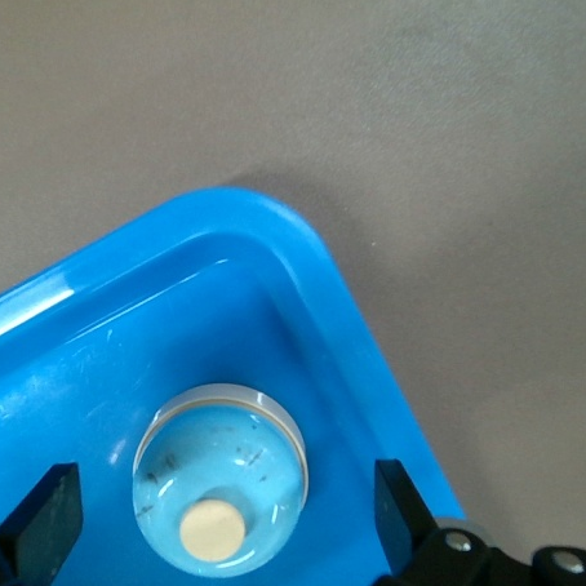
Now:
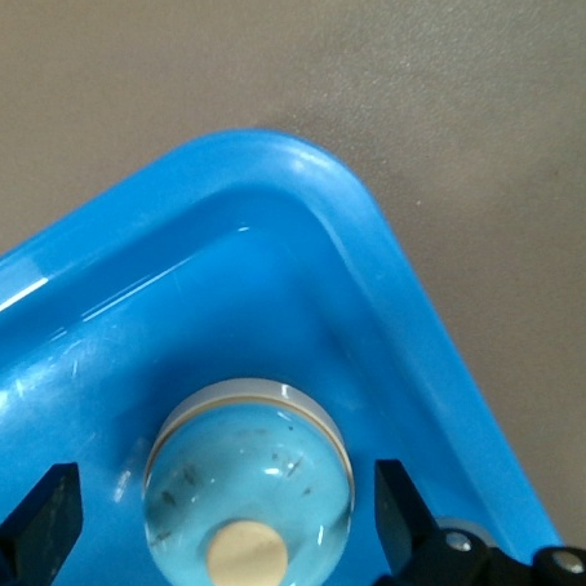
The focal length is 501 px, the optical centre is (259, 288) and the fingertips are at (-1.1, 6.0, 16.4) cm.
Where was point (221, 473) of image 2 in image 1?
[196, 461]
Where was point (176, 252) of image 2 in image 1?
[169, 279]
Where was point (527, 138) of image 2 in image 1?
[466, 194]
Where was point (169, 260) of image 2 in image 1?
[163, 284]
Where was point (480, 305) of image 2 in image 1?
[423, 330]
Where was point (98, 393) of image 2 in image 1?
[100, 389]
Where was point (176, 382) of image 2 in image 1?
[166, 383]
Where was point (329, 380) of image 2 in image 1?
[292, 387]
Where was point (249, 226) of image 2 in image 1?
[228, 259]
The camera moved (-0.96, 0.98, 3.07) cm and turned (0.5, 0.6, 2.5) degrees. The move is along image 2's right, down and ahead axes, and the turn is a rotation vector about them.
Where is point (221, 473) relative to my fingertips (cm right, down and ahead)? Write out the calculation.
In image 1: (196, 461)
Lens distortion: small
Corrected for the turn = (196, 461) rotated by (-0.5, -0.6, -2.5) degrees = (198, 469)
Parallax in x = 198 - 221 = -23 px
Pixels from centre = 198 - 259 = -61 px
Depth = (focal length · move right - pixels from centre · move ahead) / parallax = (501 · (-0.96) - (-61) · 3.07) / (-23) = (-480.96 - (-187.27)) / (-23) = -293.69 / (-23) = 12.8 cm
Right of the camera = (x - centre x) · depth / focal length = (221 - 259) · 12.8 / 501 = -1.0 cm
Down from the camera = (y - centre y) · depth / focal length = (473 - 288) · 12.8 / 501 = 4.7 cm
From the fingertips = (right, down, depth) - fingertips = (-1.0, 4.7, 12.8) - (-1.1, 6.0, 16.4) = (0.1, -1.3, -3.6) cm
Between the fingers? maybe
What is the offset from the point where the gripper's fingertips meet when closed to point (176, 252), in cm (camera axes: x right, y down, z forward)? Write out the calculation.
In image 1: (169, 279)
Lens distortion: small
Corrected for the turn = (169, 279) rotated by (-0.5, -0.6, -2.5) degrees = (163, 287)
Parallax in y = 287 - 252 = 35 px
Pixels from centre = 287 - 288 = -1 px
Depth = (focal length · move down - pixels from centre · move ahead) / parallax = (501 · 0.98 - (-1) · 3.07) / 35 = (490.98 - (-3.07)) / 35 = 494.05 / 35 = 14.1 cm
Right of the camera = (x - centre x) · depth / focal length = (176 - 259) · 14.1 / 501 = -2.3 cm
Down from the camera = (y - centre y) · depth / focal length = (252 - 288) · 14.1 / 501 = -1.0 cm
From the fingertips = (right, down, depth) - fingertips = (-2.3, -1.0, 14.1) - (-1.1, 6.0, 16.4) = (-1.2, -7.0, -2.3) cm
Between the fingers? no
